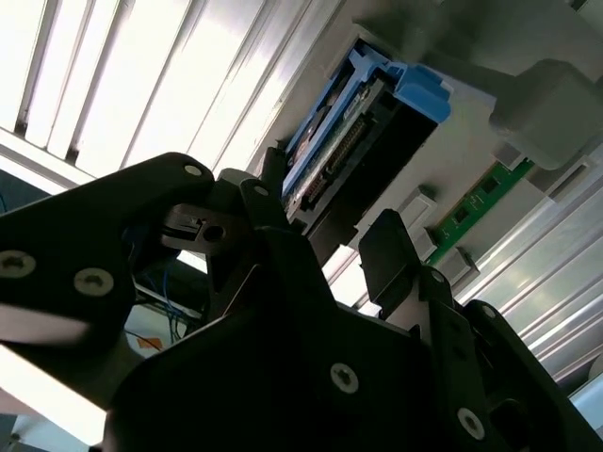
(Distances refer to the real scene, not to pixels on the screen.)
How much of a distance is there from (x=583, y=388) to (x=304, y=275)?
1.367 feet

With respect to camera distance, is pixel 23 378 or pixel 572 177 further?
pixel 572 177

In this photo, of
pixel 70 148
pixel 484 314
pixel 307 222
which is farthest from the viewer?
pixel 70 148

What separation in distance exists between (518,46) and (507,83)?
133mm

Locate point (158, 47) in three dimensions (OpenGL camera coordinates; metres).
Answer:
(-0.096, 0.120, -0.251)

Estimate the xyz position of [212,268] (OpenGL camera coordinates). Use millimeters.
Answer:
(-27, -14, -112)

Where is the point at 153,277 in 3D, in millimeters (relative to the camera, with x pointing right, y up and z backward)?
(-540, -196, -1360)

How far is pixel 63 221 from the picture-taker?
7.3 cm

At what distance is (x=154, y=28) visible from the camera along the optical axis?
0.246 meters

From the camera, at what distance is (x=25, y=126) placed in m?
0.284

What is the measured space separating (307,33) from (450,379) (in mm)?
232

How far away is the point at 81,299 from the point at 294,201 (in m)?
0.093

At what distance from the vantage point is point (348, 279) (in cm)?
34.3

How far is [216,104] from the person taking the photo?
269mm

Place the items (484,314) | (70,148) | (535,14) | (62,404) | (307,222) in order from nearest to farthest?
(62,404), (484,314), (307,222), (535,14), (70,148)

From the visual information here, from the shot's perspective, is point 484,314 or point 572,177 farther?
point 572,177

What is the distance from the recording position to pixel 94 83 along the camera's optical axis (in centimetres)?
26.5

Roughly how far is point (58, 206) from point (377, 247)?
10.7 cm

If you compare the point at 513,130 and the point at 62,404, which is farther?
the point at 513,130

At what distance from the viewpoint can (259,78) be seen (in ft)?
0.850

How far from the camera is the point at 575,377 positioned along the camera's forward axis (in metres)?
0.398

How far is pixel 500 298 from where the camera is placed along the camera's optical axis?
347 mm
